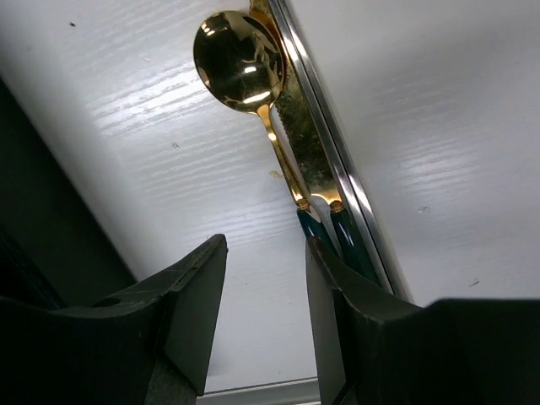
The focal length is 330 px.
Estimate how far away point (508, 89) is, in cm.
15.2
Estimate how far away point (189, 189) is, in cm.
19.1
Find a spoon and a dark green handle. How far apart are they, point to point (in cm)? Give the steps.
Spoon: at (239, 58), depth ≈ 14.3 cm
Dark green handle: at (357, 259), depth ≈ 19.1 cm
Gap in the image plane ≈ 11.4 cm
Depth gap = 19.1 − 14.3 = 4.8 cm
Total distance = √(gap in the image plane² + depth gap²) = √(11.4² + 4.8²) = 12.4 cm
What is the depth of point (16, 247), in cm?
15.5
